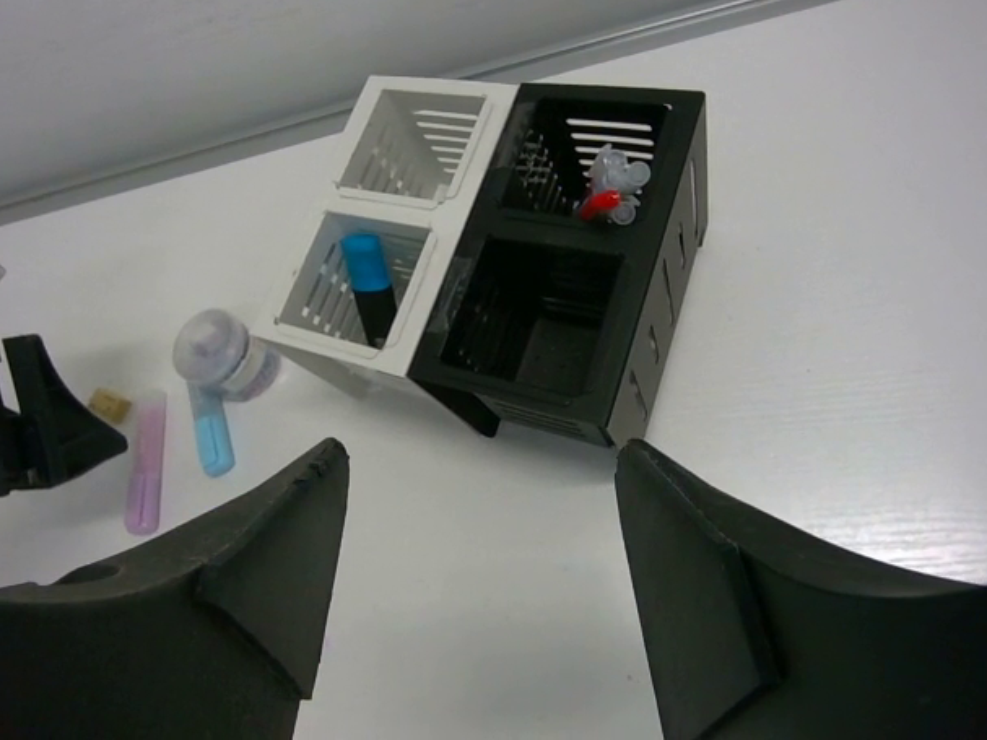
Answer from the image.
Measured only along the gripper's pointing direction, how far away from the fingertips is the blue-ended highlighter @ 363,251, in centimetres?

22.3 cm

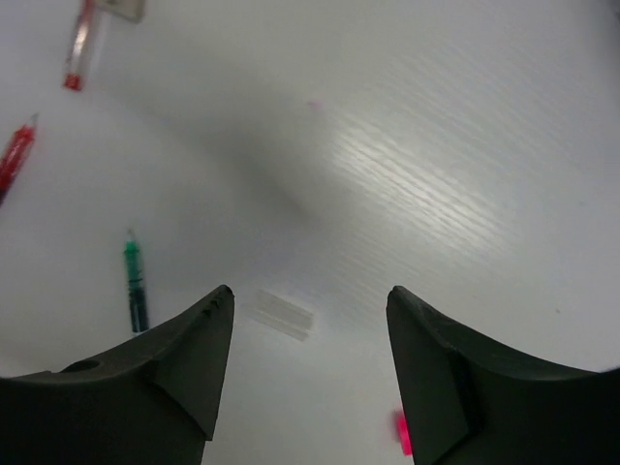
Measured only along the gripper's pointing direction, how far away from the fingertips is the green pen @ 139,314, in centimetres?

3.8 cm

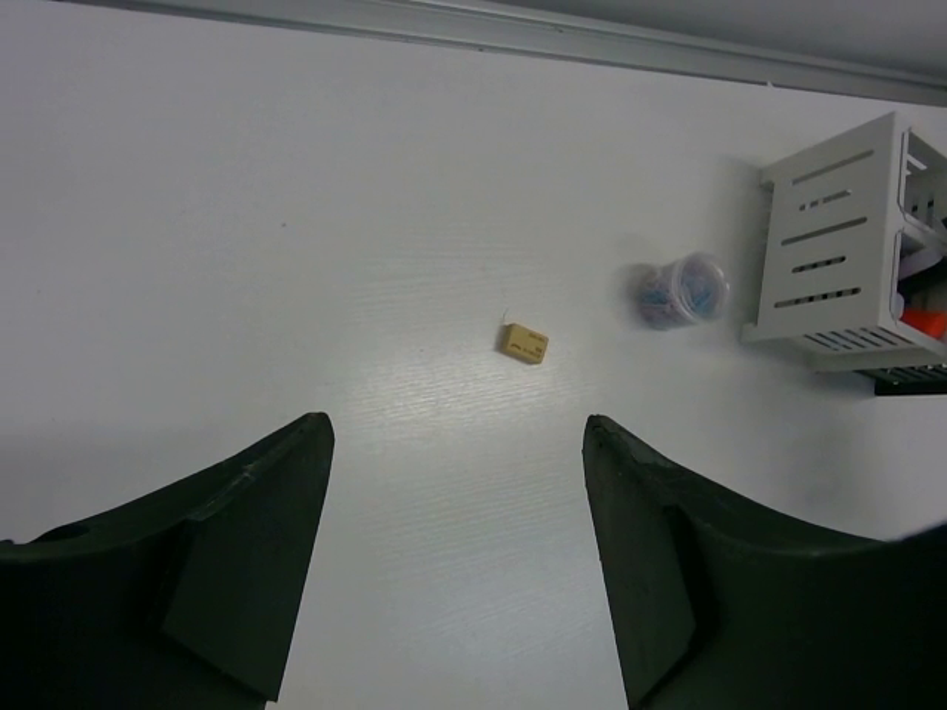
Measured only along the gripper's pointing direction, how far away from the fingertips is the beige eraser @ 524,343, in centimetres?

20.9 cm

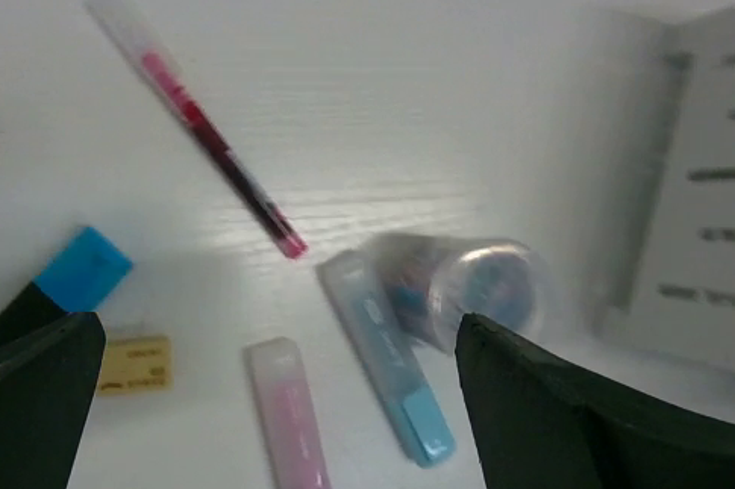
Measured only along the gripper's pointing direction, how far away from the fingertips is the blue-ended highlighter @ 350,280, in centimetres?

9.0 cm

